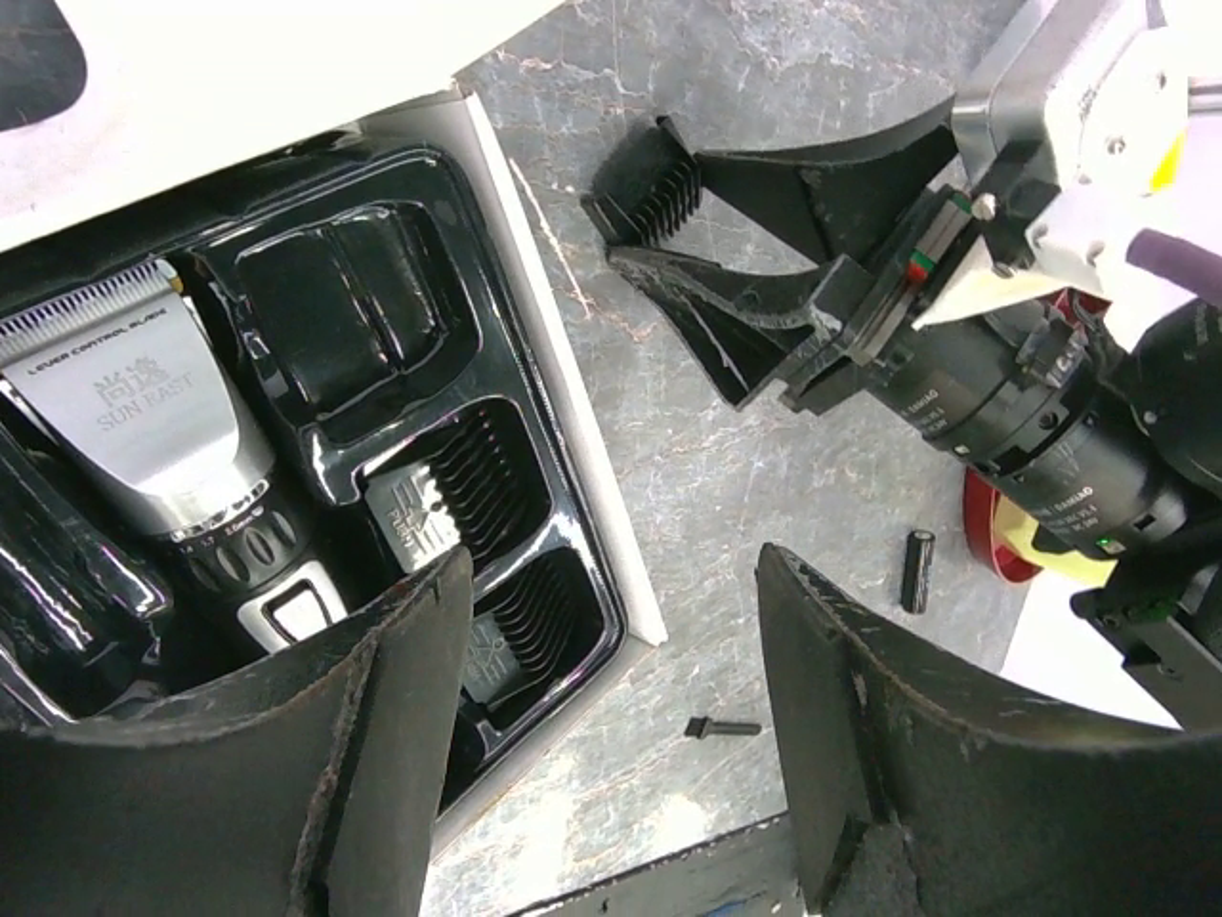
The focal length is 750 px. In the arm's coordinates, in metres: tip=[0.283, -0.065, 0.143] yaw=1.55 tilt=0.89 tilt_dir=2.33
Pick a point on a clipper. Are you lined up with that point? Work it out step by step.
Clipper: pixel (161, 421)
Spot straight below the gripper: (412, 458)
Gap right in the image ≈ -0.059 m
Gap up in the image ≈ 0.021 m
Image right, in the arm's axes = (cos(yaw), sin(yaw)) = (cos(1.55), sin(1.55)) = (0.021, 1.000)
Image up, in the arm's axes = (-sin(yaw), cos(yaw)) = (-1.000, 0.021)
Move = gap right · image right + gap up · image up = -0.059 · (0.021, 1.000) + 0.021 · (-1.000, 0.021) = (-0.022, -0.059) m
Goal = tip + move = (0.283, -0.065) + (-0.022, -0.059) = (0.261, -0.124) m
Distance to move = √((-0.022)² + (-0.059)²) = 0.063 m
Lined up (within 0.02 m)? 0.063 ≥ 0.02, so no
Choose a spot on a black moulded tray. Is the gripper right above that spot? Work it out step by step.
Black moulded tray: pixel (354, 287)
Spot straight below the gripper: (412, 458)
Gap right in the image ≈ -0.010 m
Gap up in the image ≈ 0.048 m
Image right, in the arm's axes = (cos(yaw), sin(yaw)) = (cos(1.55), sin(1.55)) = (0.021, 1.000)
Image up, in the arm's axes = (-sin(yaw), cos(yaw)) = (-1.000, 0.021)
Move = gap right · image right + gap up · image up = -0.010 · (0.021, 1.000) + 0.048 · (-1.000, 0.021) = (-0.048, -0.009) m
Goal = tip + move = (0.283, -0.065) + (-0.048, -0.009) = (0.235, -0.074) m
Distance to move = √((-0.048)² + (-0.009)²) = 0.049 m
Lined up (within 0.02 m)? 0.049 ≥ 0.02, so no
